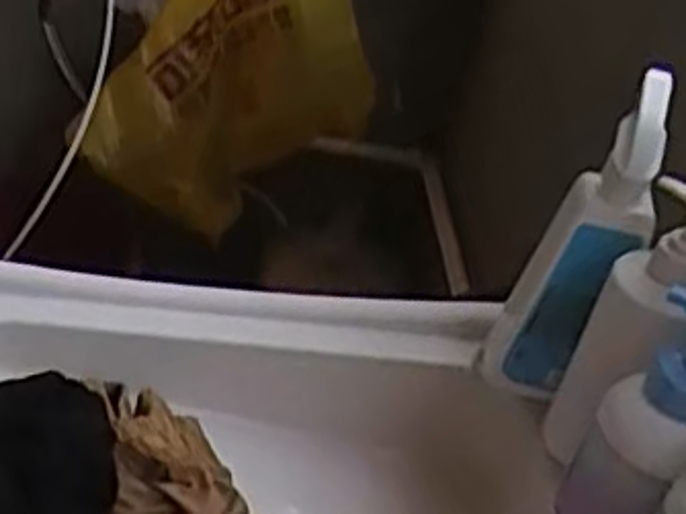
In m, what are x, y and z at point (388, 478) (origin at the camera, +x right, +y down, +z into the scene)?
(0.038, 0.191, 0.999)

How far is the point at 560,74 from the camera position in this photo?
1.645 metres

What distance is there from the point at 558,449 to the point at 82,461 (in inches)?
14.72

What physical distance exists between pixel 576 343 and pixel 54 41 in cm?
103.6

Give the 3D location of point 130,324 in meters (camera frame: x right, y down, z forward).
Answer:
(-0.172, 0.055, 0.907)

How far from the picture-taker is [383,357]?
0.939 metres

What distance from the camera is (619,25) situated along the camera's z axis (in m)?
1.562

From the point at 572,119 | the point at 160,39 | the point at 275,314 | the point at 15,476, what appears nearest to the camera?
the point at 15,476

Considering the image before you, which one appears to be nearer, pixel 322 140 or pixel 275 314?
pixel 275 314

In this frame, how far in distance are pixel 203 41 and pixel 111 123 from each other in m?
0.173

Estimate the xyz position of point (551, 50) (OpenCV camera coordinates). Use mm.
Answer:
(292, -292, 1639)

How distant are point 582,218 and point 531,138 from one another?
90.6 centimetres

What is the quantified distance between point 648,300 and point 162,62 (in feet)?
3.051

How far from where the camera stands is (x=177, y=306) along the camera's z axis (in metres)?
0.920

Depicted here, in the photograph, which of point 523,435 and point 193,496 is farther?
point 523,435

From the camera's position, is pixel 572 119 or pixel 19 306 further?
pixel 572 119

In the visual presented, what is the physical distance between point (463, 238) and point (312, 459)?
0.842m

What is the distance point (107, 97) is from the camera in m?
1.539

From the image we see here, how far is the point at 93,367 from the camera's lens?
89.9 centimetres

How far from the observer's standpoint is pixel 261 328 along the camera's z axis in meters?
0.927

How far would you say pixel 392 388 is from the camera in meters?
0.941

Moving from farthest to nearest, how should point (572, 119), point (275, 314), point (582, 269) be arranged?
point (572, 119)
point (275, 314)
point (582, 269)

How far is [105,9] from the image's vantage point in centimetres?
159.0
